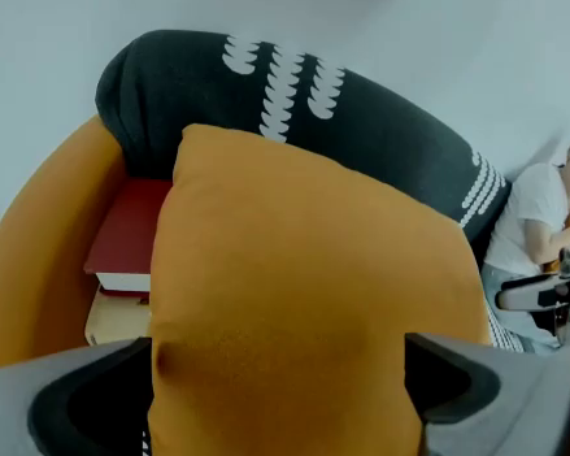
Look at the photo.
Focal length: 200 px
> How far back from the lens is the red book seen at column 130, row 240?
That's 0.178 metres.
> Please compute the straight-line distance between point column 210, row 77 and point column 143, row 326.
Approximately 0.323 metres.
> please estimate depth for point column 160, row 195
Somewhere near 0.240 metres.
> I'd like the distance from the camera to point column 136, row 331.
It's 0.165 metres away.
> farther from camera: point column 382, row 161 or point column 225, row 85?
I think point column 382, row 161.
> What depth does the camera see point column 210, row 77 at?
It's 0.227 metres away.
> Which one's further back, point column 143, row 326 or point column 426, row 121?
Point column 426, row 121, it's more distant.
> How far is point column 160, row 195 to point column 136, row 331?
I get 0.173 metres.
